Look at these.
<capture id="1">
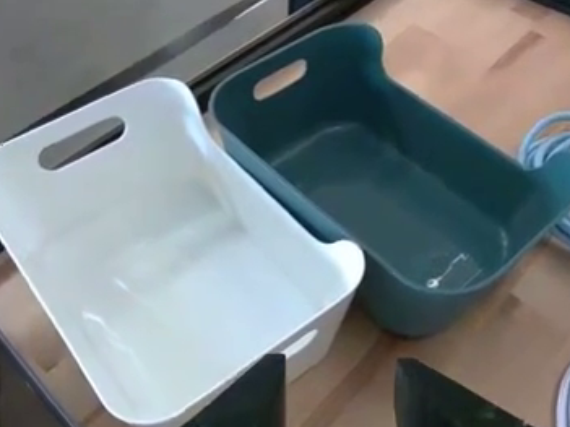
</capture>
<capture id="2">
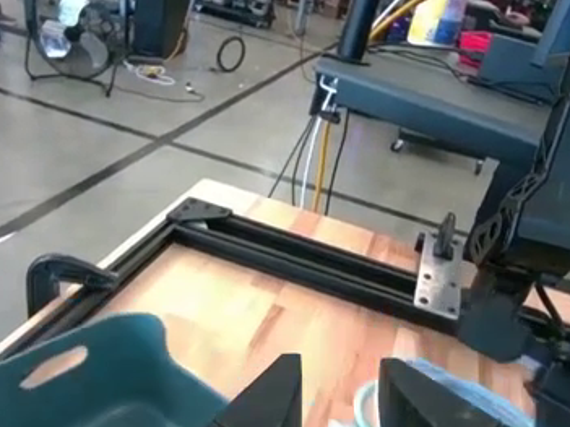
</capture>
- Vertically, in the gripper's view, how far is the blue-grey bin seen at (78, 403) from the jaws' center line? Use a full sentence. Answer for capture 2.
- The end-effector-frame vertical offset from the gripper line to the blue-grey bin seen at (78, 403) comes out to 15 cm down.
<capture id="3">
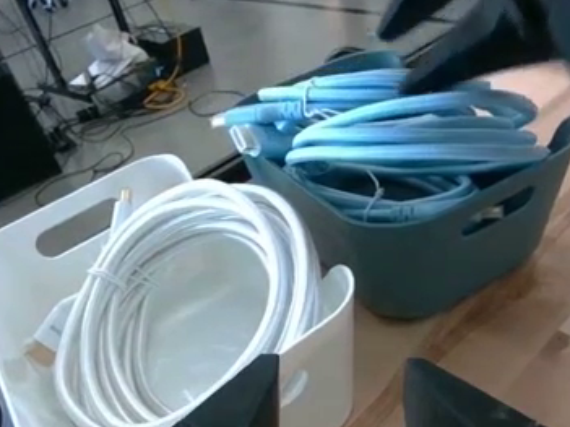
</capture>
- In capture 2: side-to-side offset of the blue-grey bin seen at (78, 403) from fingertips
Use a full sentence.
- The arm's lateral step to align the jaws with the blue-grey bin seen at (78, 403) is 16 cm left.
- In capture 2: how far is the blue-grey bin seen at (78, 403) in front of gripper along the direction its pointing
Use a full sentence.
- Only counting the approach direction, the blue-grey bin seen at (78, 403) is forward of the fingertip plane by 22 cm.
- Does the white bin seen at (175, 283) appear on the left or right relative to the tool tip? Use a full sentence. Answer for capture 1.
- Horizontally, the white bin seen at (175, 283) is offset from the gripper to the left.
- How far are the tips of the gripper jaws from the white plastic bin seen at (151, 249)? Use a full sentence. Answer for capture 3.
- The white plastic bin seen at (151, 249) sits 21 cm from the gripper's fingertips.
